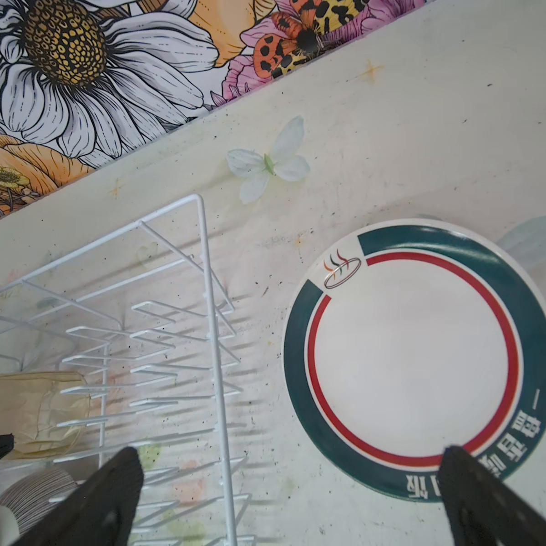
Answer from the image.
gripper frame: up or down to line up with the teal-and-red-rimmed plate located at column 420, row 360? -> Down
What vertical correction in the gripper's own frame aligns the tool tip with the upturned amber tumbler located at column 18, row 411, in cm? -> Down by 12.8cm
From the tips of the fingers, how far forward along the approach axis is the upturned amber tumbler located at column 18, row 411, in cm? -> 14.1cm
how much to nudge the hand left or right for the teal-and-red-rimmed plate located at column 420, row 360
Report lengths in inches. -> Right by 3.9in
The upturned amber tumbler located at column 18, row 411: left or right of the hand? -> Left
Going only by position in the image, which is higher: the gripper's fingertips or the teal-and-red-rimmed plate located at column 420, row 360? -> The teal-and-red-rimmed plate located at column 420, row 360
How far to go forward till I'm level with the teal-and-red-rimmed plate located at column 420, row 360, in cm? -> 12.0cm
